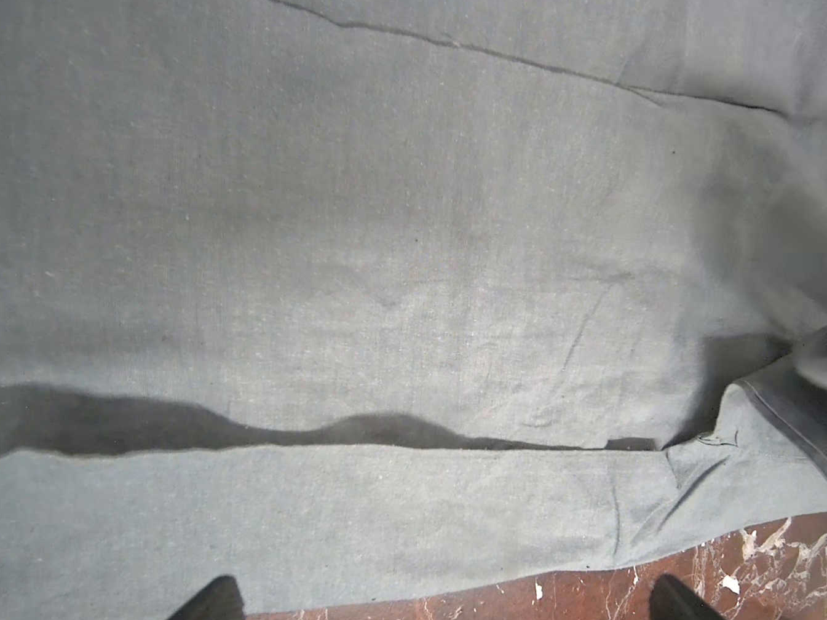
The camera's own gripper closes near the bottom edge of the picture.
sideways offset of the grey shirt at (369, 253) from fingertips = Left 1.2 inches.
the grey shirt at (369, 253) camera distance = 7.2 inches.
wrist image vertical delta from the gripper's centerline to the grey shirt at (369, 253) = Up 1.9 inches.
